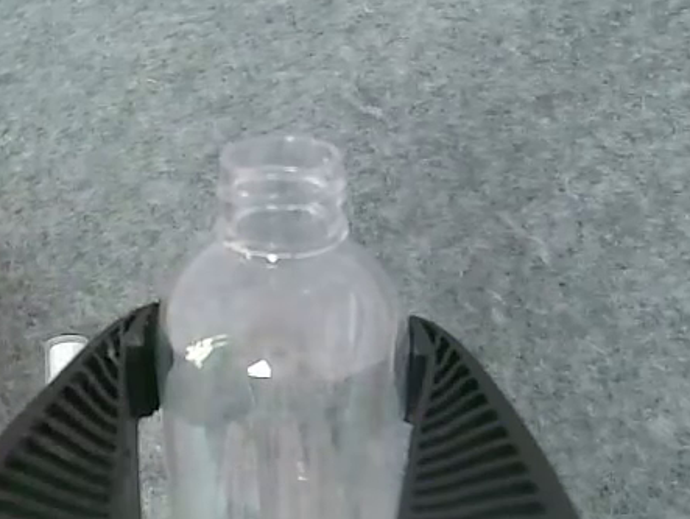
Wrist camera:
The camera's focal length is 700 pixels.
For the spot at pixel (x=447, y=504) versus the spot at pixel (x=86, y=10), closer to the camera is the spot at pixel (x=447, y=504).
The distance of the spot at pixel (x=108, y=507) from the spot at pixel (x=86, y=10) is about 0.386 meters.
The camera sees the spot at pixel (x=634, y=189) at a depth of 0.330 meters.
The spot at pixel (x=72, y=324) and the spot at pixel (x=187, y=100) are 0.135 meters apart.
